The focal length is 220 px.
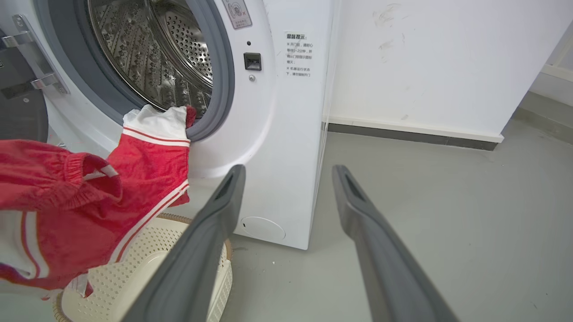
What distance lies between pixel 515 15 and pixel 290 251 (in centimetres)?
93.4

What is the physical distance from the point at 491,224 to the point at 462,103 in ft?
1.40

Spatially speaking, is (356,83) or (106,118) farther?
(356,83)

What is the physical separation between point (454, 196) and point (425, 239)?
0.709 feet

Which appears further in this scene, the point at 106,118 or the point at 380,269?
the point at 106,118

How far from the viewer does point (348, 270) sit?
54.8cm

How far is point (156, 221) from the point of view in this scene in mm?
513

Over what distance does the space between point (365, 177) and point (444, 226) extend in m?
0.27

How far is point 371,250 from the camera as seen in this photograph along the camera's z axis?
6.9cm

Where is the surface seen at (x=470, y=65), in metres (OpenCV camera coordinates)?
(0.612, -0.304, 0.704)

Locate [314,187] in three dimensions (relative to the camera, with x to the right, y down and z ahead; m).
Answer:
(0.054, 0.053, 0.402)

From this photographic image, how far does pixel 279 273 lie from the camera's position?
0.55 m

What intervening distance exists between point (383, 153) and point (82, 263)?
0.90 m

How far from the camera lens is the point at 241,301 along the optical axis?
1.659ft

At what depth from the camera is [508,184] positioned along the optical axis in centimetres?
72.6

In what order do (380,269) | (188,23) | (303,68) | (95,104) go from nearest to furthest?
(380,269) < (303,68) < (95,104) < (188,23)

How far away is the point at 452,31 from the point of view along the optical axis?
661 millimetres

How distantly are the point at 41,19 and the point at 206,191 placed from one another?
1.314 ft

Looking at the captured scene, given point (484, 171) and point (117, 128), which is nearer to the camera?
point (117, 128)

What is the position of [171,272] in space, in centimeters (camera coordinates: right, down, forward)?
(-3.2, 3.2, 6.1)

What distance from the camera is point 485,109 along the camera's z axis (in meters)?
0.77

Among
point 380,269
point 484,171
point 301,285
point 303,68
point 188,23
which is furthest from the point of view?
point 484,171

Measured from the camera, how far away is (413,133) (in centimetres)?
89.5
